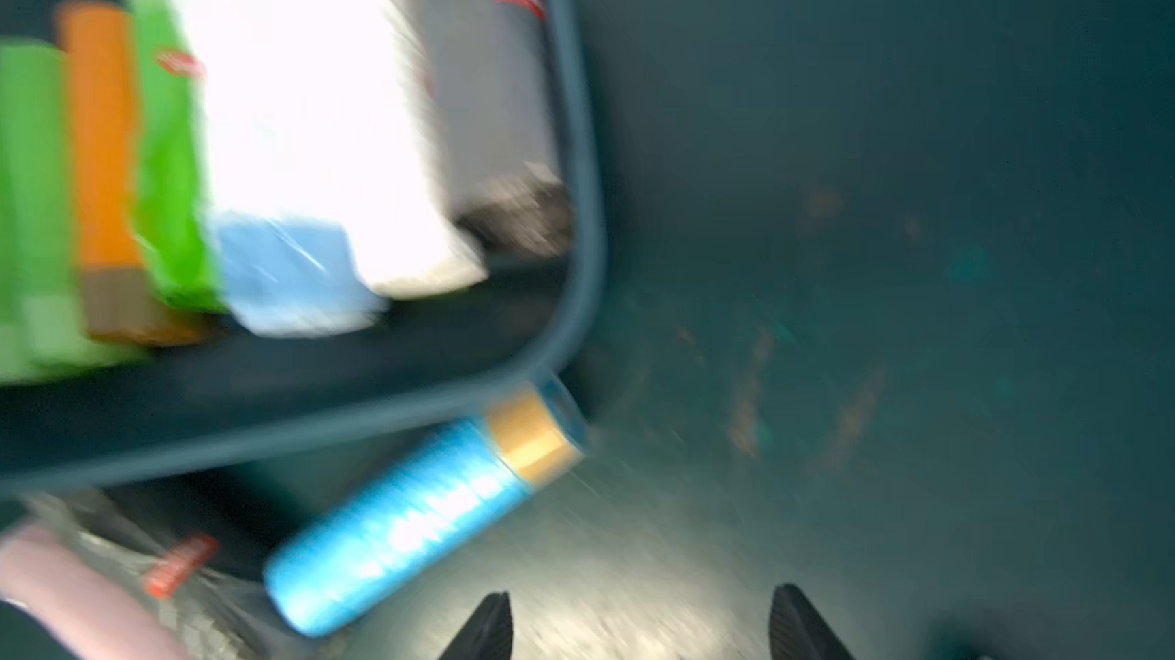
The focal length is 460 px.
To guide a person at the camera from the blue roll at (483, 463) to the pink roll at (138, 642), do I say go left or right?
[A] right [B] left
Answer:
B
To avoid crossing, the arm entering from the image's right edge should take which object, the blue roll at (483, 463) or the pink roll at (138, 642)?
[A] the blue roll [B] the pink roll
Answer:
A
